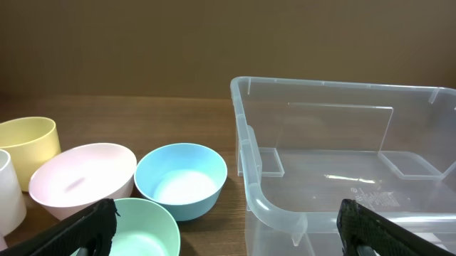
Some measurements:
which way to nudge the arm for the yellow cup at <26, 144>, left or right It's left for the yellow cup at <26, 144>.
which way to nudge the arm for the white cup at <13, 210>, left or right It's left for the white cup at <13, 210>.
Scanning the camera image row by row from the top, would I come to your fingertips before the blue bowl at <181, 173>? No.
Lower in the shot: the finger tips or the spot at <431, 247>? In the shot, the spot at <431, 247> appears lower than the finger tips.
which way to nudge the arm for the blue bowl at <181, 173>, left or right It's left for the blue bowl at <181, 173>.
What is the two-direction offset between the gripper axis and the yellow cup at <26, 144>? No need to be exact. It's 24 centimetres left and 7 centimetres down in the gripper's frame.
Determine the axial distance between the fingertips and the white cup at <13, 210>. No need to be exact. That'd be 12 centimetres.
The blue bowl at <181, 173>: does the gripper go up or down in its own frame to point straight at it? In the gripper frame, the vertical direction toward the blue bowl at <181, 173> is down.
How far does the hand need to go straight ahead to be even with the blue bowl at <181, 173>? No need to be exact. Around 22 centimetres forward.
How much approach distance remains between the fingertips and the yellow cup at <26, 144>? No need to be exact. Roughly 17 centimetres ahead of the tips.
